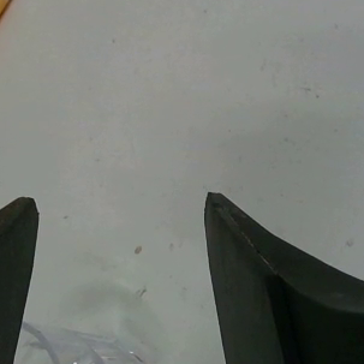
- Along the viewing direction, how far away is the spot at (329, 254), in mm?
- 259 mm
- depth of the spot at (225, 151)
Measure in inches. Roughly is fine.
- 12 in
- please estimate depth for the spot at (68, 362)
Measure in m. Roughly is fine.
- 0.23 m
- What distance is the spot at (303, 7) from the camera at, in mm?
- 304 mm
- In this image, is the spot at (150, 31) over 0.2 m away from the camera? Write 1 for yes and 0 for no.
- 1
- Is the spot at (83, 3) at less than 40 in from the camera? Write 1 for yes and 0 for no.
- 1
